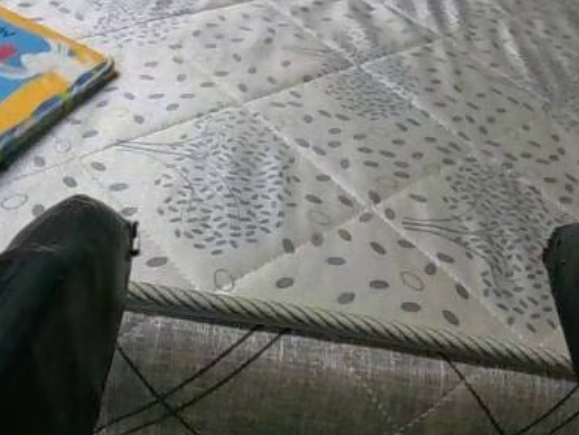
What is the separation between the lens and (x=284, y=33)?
1.401ft

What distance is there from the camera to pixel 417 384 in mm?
259

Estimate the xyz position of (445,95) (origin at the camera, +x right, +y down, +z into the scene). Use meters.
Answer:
(0.103, -0.079, 0.410)

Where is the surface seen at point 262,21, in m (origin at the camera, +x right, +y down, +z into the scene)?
(-0.018, -0.136, 0.434)

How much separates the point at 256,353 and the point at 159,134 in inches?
5.14

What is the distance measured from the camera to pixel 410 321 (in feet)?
0.884

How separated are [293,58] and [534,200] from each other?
173 mm

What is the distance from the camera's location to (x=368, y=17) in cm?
47.4

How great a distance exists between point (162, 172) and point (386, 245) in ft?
0.370

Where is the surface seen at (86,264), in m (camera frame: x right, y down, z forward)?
(-0.025, 0.006, 0.077)

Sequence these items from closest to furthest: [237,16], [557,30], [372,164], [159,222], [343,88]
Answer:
[159,222]
[372,164]
[343,88]
[237,16]
[557,30]

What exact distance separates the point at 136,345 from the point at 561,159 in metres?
0.278

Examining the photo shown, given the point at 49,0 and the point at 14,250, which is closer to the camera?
the point at 14,250

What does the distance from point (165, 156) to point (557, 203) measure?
0.216 meters

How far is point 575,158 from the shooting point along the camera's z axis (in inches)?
15.29

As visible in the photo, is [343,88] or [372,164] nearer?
[372,164]

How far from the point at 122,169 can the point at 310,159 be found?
3.82 inches

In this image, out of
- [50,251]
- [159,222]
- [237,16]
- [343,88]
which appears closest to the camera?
[50,251]

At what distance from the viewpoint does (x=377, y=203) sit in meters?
0.318

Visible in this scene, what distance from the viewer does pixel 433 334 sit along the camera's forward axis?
0.262 m

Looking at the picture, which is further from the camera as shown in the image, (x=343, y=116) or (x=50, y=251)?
(x=343, y=116)

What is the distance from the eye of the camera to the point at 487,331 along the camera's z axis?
10.84 inches

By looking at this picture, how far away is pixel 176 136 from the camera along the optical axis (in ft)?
1.063
